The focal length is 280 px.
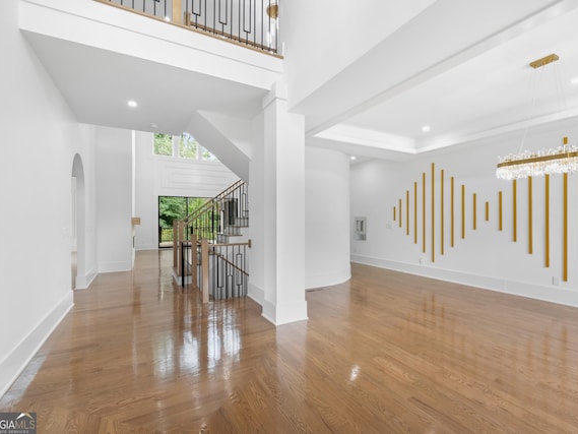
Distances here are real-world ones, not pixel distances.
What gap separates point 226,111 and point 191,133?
1.49 metres

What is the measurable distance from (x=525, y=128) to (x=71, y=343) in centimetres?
725

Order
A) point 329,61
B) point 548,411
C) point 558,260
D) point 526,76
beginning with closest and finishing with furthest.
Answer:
point 548,411
point 329,61
point 526,76
point 558,260

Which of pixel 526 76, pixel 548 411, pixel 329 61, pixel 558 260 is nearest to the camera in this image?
pixel 548 411

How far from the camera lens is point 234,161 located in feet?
18.3

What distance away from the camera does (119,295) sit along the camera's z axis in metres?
5.14

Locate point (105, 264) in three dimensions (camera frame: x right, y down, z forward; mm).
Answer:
(-4544, 1184, 7109)

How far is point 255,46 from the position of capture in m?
4.21

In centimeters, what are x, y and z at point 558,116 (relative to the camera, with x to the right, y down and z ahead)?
(421, -157, 427)

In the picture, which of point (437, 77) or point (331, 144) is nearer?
point (437, 77)

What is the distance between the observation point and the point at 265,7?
6028mm

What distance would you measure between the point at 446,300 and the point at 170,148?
11.9m

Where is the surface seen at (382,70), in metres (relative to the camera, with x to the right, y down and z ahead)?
(0.93, -1.45, 2.76)

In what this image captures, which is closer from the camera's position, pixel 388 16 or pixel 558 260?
pixel 388 16

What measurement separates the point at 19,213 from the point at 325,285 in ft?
16.0

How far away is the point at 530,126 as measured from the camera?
4.59m

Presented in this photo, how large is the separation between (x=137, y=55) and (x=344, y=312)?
4.21m

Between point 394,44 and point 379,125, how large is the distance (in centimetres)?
339

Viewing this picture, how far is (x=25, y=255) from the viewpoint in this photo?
2825mm

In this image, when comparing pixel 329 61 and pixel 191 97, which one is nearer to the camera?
pixel 329 61

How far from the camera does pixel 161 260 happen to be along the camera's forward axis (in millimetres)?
9155

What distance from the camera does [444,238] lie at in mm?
6516

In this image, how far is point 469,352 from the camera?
2.95 m
